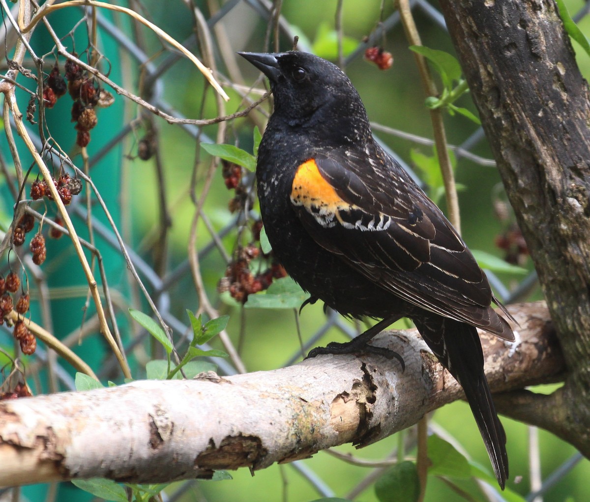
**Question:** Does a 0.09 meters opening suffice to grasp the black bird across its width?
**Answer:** Yes.

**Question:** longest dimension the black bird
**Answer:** ~0.222 meters.

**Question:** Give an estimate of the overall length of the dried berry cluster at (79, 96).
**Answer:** ~0.034 meters.

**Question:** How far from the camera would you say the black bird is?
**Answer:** ~0.434 meters.

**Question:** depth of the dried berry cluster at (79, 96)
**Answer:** ~0.387 meters.

